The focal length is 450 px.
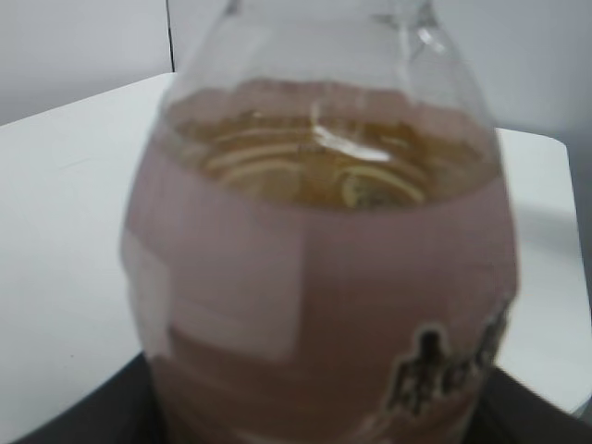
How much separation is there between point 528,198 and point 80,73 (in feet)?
1.53

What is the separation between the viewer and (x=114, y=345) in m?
0.21

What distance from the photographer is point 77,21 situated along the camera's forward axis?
19.12 inches

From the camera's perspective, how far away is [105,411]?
0.07 m

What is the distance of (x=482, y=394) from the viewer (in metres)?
0.07

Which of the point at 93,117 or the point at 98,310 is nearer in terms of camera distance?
the point at 98,310

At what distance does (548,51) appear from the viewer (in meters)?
0.40

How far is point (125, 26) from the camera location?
1.709 feet

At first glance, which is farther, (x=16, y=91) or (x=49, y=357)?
(x=16, y=91)

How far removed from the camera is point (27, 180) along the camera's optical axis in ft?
1.05

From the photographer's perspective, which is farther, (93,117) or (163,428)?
(93,117)

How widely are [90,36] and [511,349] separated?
50.3 cm

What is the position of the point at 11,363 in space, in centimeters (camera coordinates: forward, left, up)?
(20.0, 12.6, -6.7)

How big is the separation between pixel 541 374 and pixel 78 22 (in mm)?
520

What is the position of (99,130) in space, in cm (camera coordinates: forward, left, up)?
(40.2, 17.6, 6.9)

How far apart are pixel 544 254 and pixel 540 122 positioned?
0.660 ft

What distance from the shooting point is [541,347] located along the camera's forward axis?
210mm
